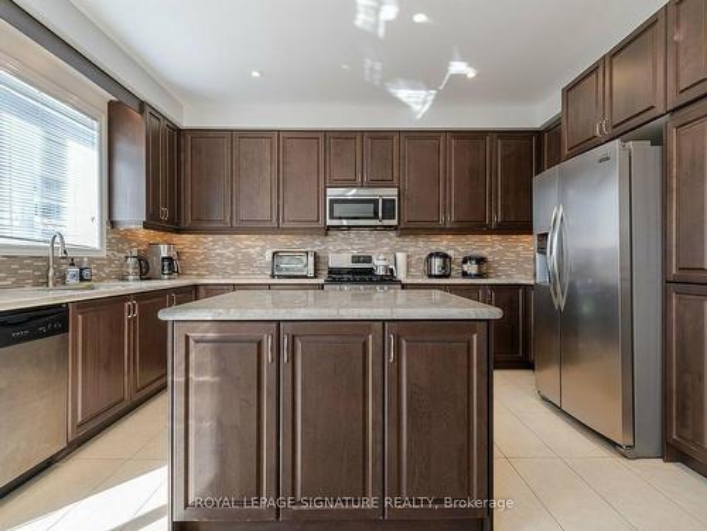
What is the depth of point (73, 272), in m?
2.961
